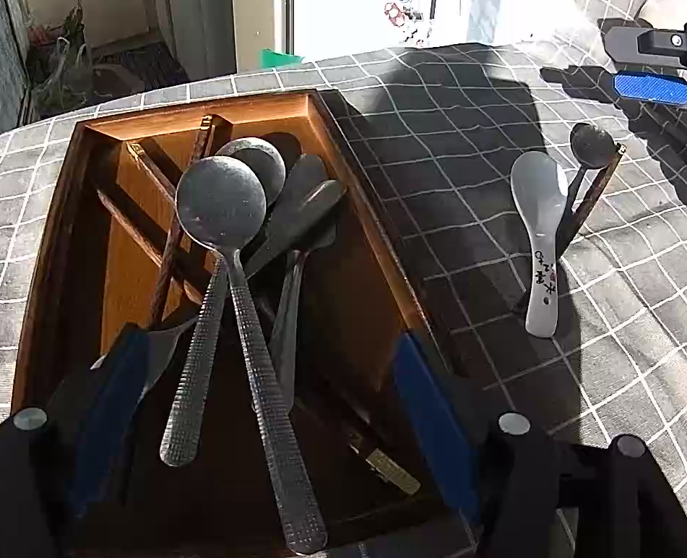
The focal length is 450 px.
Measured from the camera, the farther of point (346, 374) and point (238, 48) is point (238, 48).
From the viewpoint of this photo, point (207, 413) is 16.4 cm away.
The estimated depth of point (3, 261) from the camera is 20.6 cm.
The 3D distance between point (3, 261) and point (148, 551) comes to 19.5 cm.
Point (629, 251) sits 25.4 cm from the camera.
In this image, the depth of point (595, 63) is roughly 42.3 cm.
